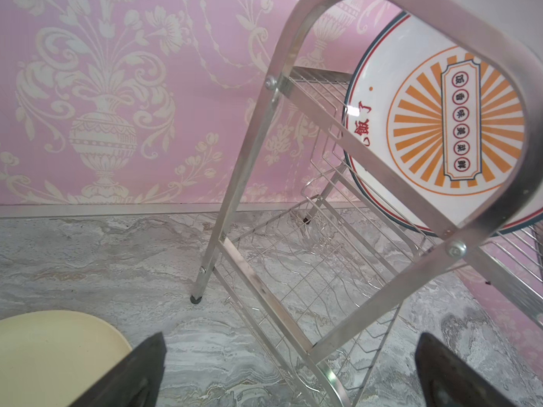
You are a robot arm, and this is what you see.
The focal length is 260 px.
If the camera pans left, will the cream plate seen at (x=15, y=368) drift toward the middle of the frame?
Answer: yes
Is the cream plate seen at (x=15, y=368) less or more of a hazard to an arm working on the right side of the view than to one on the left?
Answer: less
